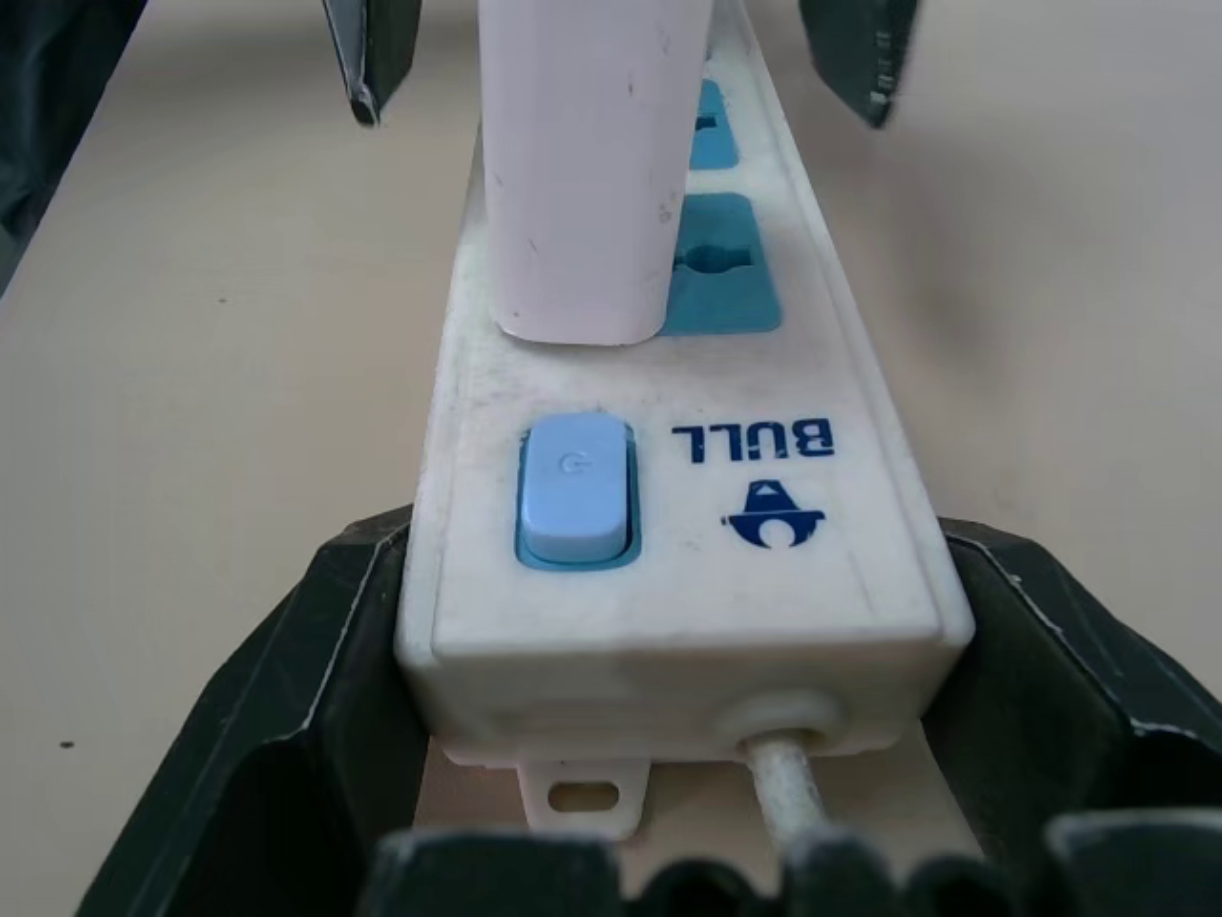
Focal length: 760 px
### On screen, must the power strip move down or up to reach the switch?
Up

### The switch doesn't move. Which way, right or left, does the power strip need to travel in the image to reach it?
Left

